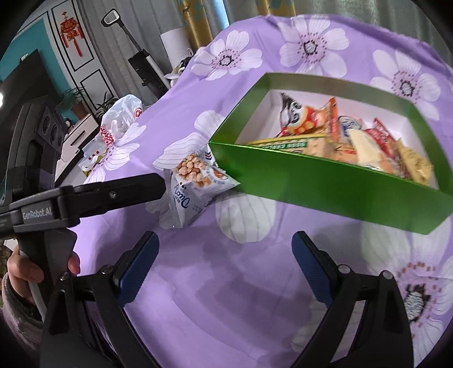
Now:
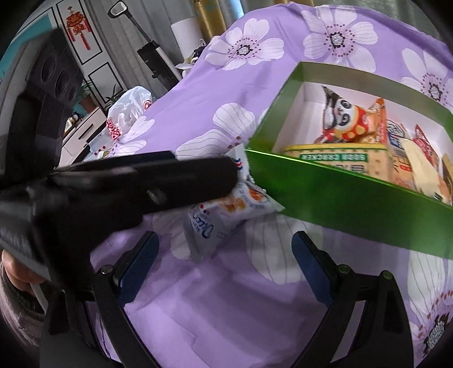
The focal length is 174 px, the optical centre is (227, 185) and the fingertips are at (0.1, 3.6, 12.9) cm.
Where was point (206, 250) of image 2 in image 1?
[184, 217]
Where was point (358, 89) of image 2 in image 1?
[323, 92]
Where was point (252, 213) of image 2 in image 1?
[216, 187]
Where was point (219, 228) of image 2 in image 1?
[194, 201]
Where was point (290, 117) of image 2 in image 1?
[254, 118]
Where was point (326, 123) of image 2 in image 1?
[283, 122]
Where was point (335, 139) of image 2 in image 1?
[288, 134]
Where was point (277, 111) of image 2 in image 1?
[238, 114]
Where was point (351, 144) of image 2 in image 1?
[298, 136]
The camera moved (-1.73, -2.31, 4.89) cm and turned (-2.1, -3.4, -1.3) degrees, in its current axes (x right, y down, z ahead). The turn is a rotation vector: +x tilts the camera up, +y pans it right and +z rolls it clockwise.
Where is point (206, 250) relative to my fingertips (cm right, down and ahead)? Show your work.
Match in image 1: (184, 217)
Lens distortion: small
Corrected for the turn = (184, 217) rotated by (2.1, 3.4, 1.3) degrees = (194, 209)
Shift in y = 209 - 250 = -41 px
Pixels from centre = 209 - 185 = 24 px
Depth = (focal length * move down - pixels from centre * move ahead) / shift = (174 * (-2.31) - 24 * 4.89) / (-41) = (-401.94 - 117.36) / (-41) = -519.3 / (-41) = 12.7 cm
Right of the camera ≈ -1.6 cm
Down from the camera ≈ 5.1 cm
Offset = (right, down, depth) - fingertips = (-1.6, 5.1, 12.7) - (0.1, 3.6, 12.9) = (-1.7, 1.5, -0.2) cm
Between the fingers? maybe
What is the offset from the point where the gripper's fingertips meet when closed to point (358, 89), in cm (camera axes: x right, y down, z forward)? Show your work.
Match in image 1: (323, 92)
Lens distortion: too large to triangulate
Depth by eye ≈ 16.1 cm
Right of the camera ≈ 18.2 cm
Down from the camera ≈ -13.3 cm
Offset = (right, down, depth) - fingertips = (18.2, -13.3, 16.1) - (0.1, 3.6, 12.9) = (18.1, -16.9, 3.2) cm
Between the fingers? no
